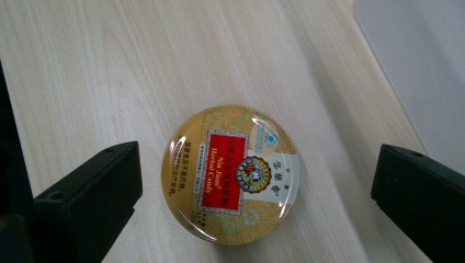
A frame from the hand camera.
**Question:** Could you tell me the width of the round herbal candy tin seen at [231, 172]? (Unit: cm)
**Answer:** 6.9 cm

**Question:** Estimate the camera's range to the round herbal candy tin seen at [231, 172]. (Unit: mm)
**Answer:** 120 mm

